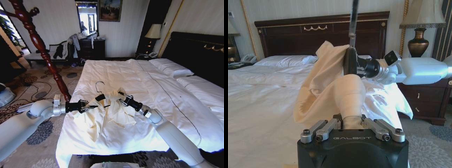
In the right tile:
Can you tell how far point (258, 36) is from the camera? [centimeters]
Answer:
Estimated at 223 centimeters.
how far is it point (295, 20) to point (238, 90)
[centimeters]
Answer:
Around 130 centimeters.
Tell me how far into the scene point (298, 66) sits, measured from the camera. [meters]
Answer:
1.40 meters.
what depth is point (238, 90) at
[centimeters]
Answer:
Looks like 108 centimeters.
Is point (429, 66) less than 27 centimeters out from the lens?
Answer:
No
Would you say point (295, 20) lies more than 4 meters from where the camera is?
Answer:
No
